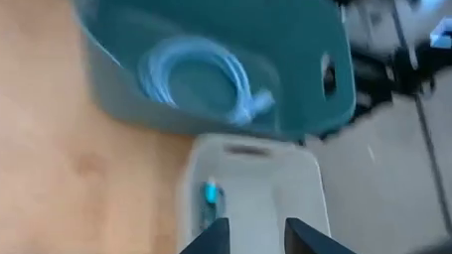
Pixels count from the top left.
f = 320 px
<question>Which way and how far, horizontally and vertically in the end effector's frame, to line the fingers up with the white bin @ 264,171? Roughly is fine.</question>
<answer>Move 1 inch to the right and 3 inches down.</answer>
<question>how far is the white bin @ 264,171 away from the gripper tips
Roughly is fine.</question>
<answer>Close to 11 inches.</answer>
